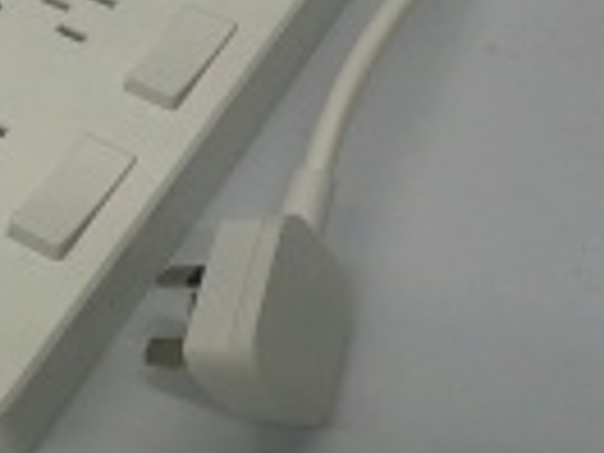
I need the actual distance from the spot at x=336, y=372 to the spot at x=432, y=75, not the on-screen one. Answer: 92 mm
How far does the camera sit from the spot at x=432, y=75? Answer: 262 mm
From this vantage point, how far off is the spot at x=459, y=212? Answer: 240 mm
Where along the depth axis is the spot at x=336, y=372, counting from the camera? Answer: 209 mm
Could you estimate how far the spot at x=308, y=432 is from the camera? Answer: 210 mm
